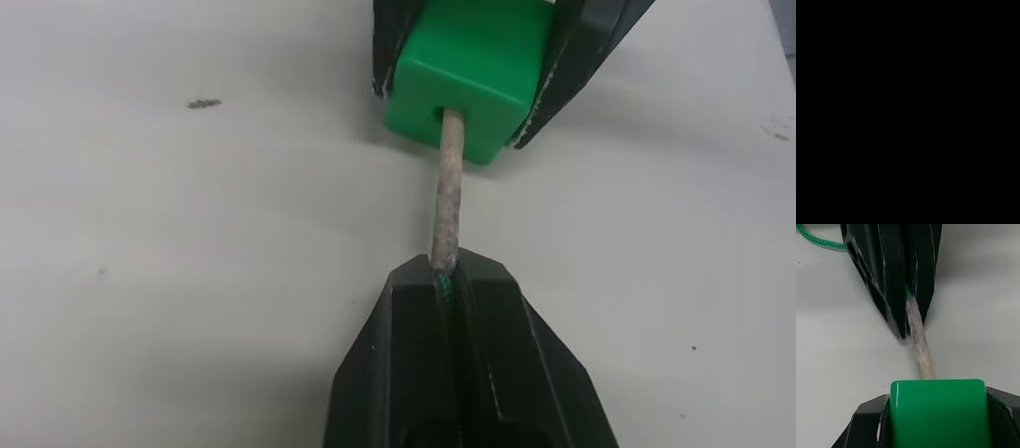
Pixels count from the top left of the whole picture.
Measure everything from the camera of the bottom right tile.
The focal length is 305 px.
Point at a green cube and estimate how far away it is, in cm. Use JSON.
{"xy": [938, 431], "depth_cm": 8.0}
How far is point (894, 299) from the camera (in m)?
0.11
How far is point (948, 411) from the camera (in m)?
0.08
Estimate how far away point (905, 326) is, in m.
0.11
